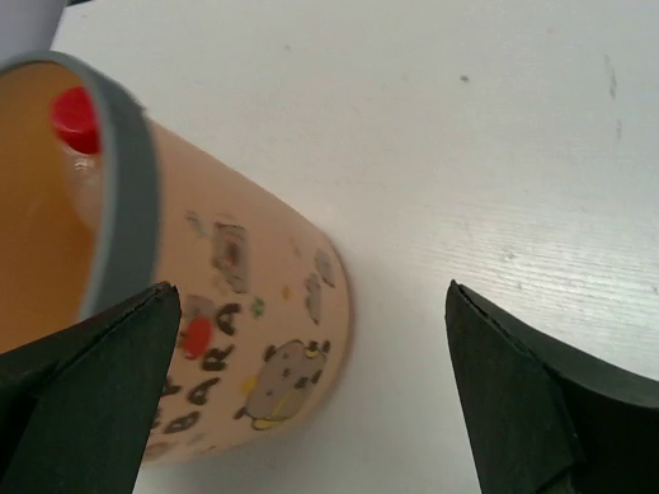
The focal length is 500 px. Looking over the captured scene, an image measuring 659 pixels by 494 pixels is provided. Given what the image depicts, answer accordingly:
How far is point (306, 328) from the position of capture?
1.089 feet

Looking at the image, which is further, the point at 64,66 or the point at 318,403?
the point at 318,403

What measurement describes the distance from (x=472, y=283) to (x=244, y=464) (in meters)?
0.247

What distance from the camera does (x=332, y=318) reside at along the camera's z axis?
1.196 feet

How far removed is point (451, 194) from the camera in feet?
1.289

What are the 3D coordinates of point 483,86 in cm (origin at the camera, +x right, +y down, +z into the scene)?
(12.6, -13.1, 40.2)

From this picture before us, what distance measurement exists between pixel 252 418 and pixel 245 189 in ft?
0.476

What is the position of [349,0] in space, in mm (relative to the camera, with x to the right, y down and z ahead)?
(21, -250, 498)

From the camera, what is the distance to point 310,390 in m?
0.361

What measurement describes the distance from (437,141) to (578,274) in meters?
0.153

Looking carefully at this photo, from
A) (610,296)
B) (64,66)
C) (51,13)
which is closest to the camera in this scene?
(64,66)

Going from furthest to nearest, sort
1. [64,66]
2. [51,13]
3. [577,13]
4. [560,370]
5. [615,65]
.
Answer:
[51,13] → [577,13] → [615,65] → [64,66] → [560,370]

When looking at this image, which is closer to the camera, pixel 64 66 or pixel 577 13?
pixel 64 66

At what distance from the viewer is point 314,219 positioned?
454 mm

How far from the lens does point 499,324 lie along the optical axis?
109 millimetres

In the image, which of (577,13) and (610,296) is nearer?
(610,296)

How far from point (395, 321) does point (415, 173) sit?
0.124 metres

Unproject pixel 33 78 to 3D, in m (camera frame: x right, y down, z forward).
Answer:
(-0.171, -0.098, 0.285)

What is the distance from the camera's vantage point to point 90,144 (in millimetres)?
252

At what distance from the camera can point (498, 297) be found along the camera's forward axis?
356 millimetres

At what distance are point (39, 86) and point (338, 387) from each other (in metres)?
0.295

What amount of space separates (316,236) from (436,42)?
0.206m

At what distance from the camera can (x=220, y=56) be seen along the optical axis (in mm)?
580
